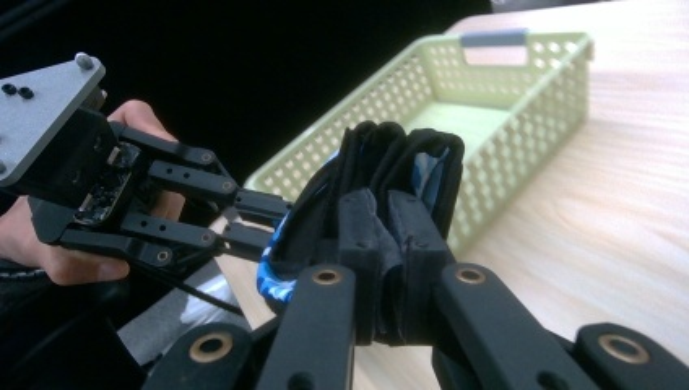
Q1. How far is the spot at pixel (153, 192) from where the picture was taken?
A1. 208 mm.

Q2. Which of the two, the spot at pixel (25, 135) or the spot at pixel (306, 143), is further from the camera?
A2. The spot at pixel (306, 143).

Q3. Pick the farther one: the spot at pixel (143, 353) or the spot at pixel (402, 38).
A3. The spot at pixel (143, 353).

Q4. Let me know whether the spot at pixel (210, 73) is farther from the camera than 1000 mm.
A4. No.

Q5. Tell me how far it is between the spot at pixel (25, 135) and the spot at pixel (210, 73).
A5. 709 mm.

